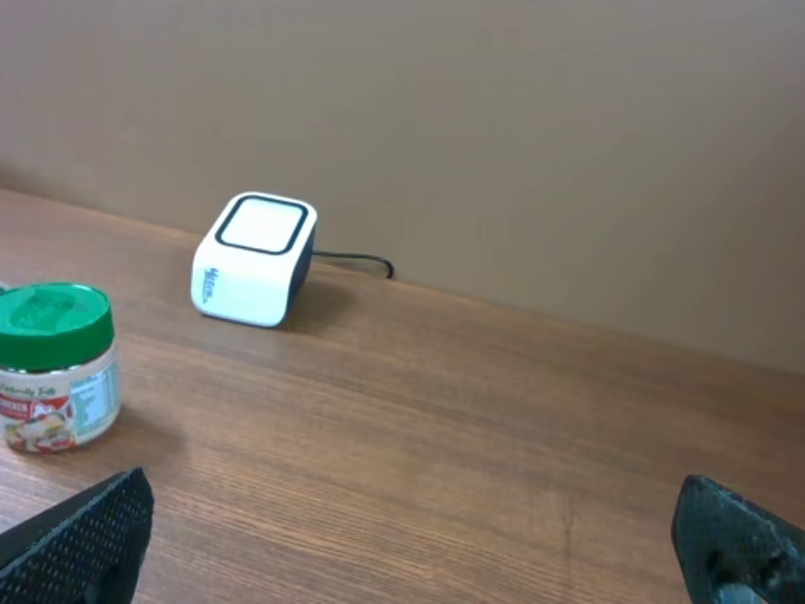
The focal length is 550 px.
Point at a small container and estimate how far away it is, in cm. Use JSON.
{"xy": [46, 334], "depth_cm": 29.2}
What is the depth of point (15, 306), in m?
0.308
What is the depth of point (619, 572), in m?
0.316
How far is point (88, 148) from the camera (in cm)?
65.4
